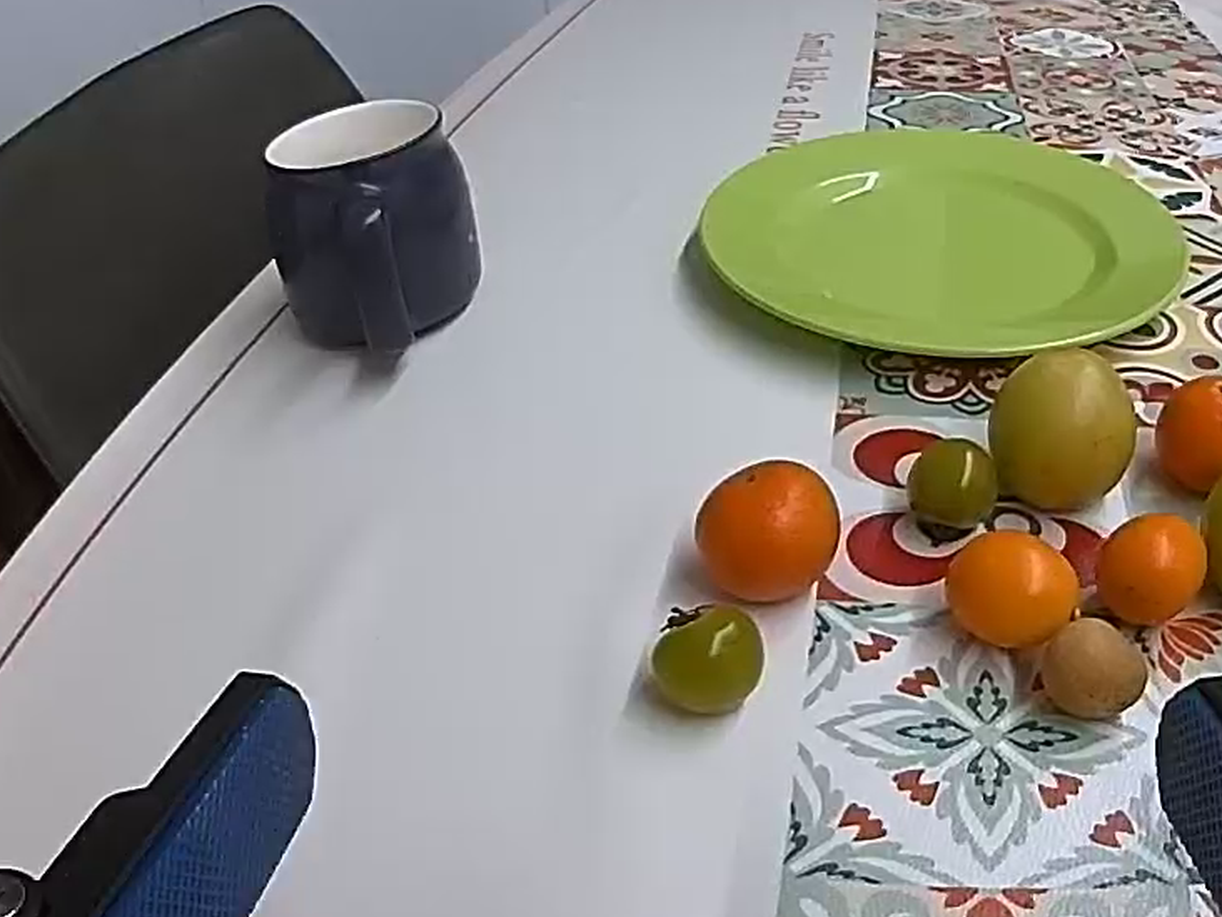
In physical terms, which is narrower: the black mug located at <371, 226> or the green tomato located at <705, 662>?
the green tomato
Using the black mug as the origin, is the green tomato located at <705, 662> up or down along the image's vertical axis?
down
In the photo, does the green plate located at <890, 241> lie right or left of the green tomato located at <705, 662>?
right
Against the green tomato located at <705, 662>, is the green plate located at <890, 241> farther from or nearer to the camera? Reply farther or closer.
farther
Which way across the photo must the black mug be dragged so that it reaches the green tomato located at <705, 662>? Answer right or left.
right
